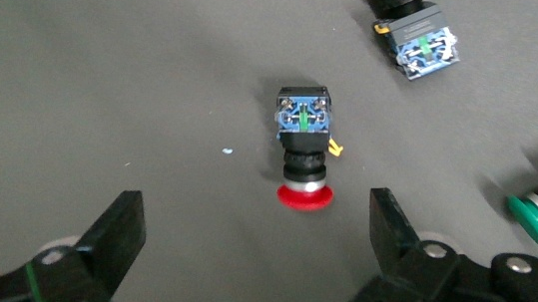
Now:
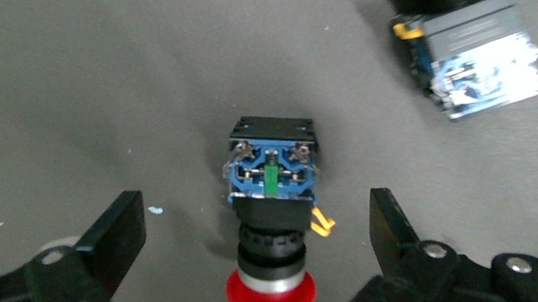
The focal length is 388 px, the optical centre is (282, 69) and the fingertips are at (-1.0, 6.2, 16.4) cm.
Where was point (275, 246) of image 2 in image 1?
[307, 162]
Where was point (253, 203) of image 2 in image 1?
[293, 135]
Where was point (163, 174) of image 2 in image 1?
[232, 127]
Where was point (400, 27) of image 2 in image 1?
[377, 27]
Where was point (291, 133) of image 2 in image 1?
[315, 92]
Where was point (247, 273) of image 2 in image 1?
[290, 179]
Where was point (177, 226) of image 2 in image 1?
[241, 161]
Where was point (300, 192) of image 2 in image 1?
[321, 128]
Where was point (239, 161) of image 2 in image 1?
[284, 111]
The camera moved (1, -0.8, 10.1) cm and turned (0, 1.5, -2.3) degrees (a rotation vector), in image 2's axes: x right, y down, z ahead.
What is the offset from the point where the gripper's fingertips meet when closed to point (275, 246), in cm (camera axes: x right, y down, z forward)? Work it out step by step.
In image 1: (307, 162)
Lens distortion: small
Corrected for the turn = (307, 162) rotated by (0, -1.5, 2.3) degrees = (293, 163)
Disparity in y = 163 − 246 = -83 px
Pixels from centre = 163 − 69 = 94 px
Depth = (focal length × move down − pixels from centre × move ahead) ÷ disparity = (388 × (-0.8) − 94 × 10.1) ÷ (-83) = (-310.4 − 949.4) ÷ (-83) = -1259.8 ÷ (-83) = 15.2 cm
Right of the camera = (x − centre x) × depth ÷ focal length = (275 − 282) × 15.2 ÷ 388 = -0.3 cm
Down from the camera = (y − centre y) × depth ÷ focal length = (246 − 69) × 15.2 ÷ 388 = 6.9 cm
From the fingertips = (right, down, depth) − fingertips = (-0.3, 6.9, 15.2) − (-1.0, 6.2, 16.4) = (0.7, 0.7, -1.2) cm
Between the fingers? yes
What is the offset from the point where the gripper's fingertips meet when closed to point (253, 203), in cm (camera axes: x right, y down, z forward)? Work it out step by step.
In image 1: (293, 135)
Lens distortion: small
Corrected for the turn = (293, 135) rotated by (0, -1.5, 2.3) degrees = (280, 135)
Disparity in y = 135 − 203 = -68 px
Pixels from centre = 135 − 69 = 66 px
Depth = (focal length × move down − pixels from centre × move ahead) ÷ disparity = (388 × (-0.8) − 66 × 10.1) ÷ (-68) = (-310.4 − 666.6) ÷ (-68) = -977 ÷ (-68) = 14.4 cm
Right of the camera = (x − centre x) × depth ÷ focal length = (253 − 282) × 14.4 ÷ 388 = -1.1 cm
Down from the camera = (y − centre y) × depth ÷ focal length = (203 − 69) × 14.4 ÷ 388 = 5.0 cm
From the fingertips = (right, down, depth) − fingertips = (-1.1, 5.0, 14.4) − (-1.0, 6.2, 16.4) = (-0.1, -1.2, -2.0) cm
Between the fingers? maybe
